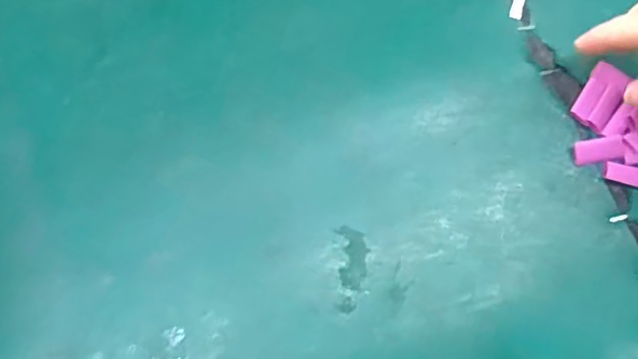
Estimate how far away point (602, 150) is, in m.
0.337
